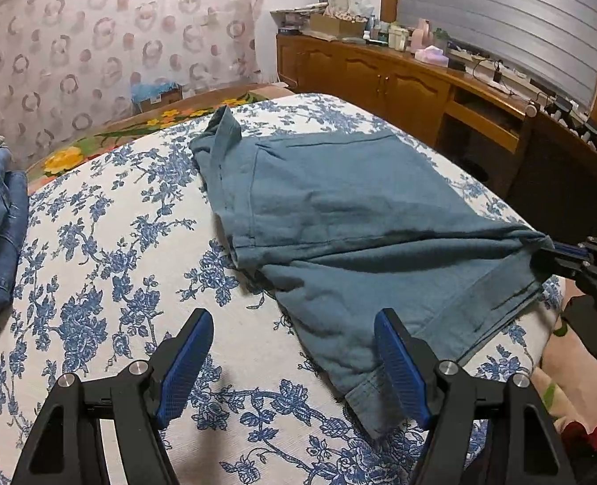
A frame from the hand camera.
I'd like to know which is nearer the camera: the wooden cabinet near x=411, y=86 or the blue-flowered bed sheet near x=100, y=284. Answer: The blue-flowered bed sheet
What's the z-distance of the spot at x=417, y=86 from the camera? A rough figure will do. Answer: Approximately 1075 mm
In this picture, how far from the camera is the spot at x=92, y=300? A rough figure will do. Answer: Approximately 156 mm
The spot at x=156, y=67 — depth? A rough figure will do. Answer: Approximately 1421 mm
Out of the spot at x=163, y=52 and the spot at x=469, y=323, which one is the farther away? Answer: The spot at x=163, y=52
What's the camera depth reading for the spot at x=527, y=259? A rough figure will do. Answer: Approximately 171 mm
